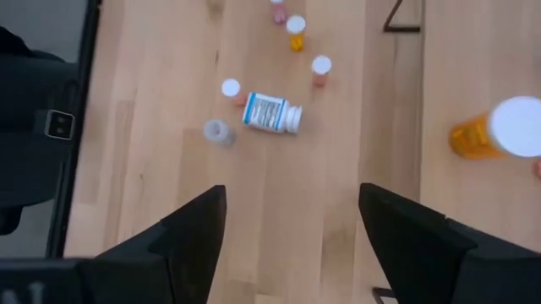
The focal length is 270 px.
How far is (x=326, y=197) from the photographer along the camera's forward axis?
41.0cm

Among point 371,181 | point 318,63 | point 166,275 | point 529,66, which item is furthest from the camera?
point 371,181

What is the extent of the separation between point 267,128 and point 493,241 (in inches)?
13.73

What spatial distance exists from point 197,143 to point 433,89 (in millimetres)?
332

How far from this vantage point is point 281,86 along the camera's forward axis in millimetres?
439

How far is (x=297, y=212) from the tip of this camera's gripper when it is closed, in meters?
0.314

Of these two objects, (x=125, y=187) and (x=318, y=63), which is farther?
(x=125, y=187)

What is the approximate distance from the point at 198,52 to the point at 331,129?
258 mm

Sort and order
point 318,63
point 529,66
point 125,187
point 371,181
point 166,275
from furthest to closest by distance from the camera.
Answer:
point 125,187
point 371,181
point 318,63
point 529,66
point 166,275

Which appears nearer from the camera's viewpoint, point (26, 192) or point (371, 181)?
point (371, 181)

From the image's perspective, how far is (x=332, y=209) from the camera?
407mm

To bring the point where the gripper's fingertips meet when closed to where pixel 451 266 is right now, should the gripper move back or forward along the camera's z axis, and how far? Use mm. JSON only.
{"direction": "back", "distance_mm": 48}

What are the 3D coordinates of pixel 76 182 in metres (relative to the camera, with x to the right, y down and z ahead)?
(-0.326, 0.052, 0.463)

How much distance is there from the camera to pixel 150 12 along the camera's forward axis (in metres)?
0.486

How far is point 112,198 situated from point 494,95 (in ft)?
1.731

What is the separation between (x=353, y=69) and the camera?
42.7 cm

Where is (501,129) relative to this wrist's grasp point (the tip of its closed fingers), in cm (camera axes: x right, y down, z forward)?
(15.6, -3.5, 8.6)

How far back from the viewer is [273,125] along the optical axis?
15.54 inches

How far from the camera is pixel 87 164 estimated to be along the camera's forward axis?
465 mm

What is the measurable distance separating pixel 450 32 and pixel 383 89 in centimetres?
14.7

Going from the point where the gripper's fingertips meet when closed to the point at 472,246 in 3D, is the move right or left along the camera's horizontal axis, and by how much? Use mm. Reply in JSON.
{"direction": "right", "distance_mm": 36}

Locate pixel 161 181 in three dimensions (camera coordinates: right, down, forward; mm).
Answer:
(-174, 48, 445)

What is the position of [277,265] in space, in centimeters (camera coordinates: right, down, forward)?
(1.3, 16.8, 40.7)

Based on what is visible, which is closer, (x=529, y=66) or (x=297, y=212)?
(x=529, y=66)

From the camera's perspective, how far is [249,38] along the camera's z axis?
1.493 ft

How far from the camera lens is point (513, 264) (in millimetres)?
48

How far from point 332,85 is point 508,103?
25.3cm
